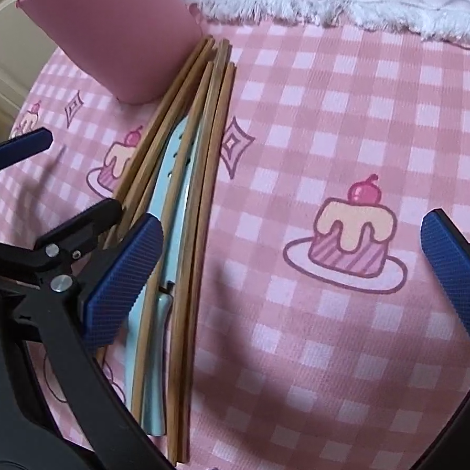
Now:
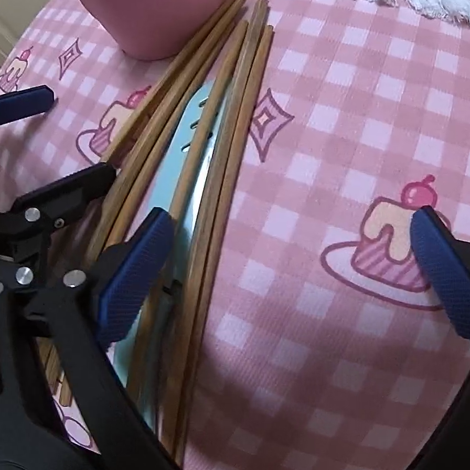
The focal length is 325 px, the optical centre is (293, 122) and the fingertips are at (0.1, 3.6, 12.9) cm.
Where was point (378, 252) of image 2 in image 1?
[330, 245]
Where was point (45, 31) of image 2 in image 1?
[50, 86]
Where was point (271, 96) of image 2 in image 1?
[236, 123]
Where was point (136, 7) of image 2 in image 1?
[118, 63]
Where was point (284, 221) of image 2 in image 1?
[252, 225]
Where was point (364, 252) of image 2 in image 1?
[318, 245]
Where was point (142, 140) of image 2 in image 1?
[140, 174]
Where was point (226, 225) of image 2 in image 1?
[206, 234]
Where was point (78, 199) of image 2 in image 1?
[89, 233]
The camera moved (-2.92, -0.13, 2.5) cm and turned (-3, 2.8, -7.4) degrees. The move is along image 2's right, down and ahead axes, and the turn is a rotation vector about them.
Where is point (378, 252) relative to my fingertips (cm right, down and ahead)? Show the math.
Match in image 1: (330, 245)
Lens distortion: too large to triangulate
Depth by eye ≈ 11.4 cm
Right of the camera ≈ 3.3 cm
Down from the camera ≈ 5.0 cm
Offset = (right, down, depth) − fingertips = (3.3, 5.0, 11.4) − (0.1, 3.6, 12.9) = (3.2, 1.4, -1.5) cm
If I closed now, would that point be between the fingertips? maybe
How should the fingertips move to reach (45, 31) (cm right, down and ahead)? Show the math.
Match in image 1: (50, 86)
Lens distortion: too large to triangulate
Depth by eye ≈ 21.2 cm
Right of the camera ≈ -21.5 cm
Down from the camera ≈ -7.9 cm
Offset = (right, down, depth) − fingertips = (-21.5, -7.9, 21.2) − (0.1, 3.6, 12.9) = (-21.6, -11.5, 8.3) cm
If I closed now, would that point be between the fingertips? no
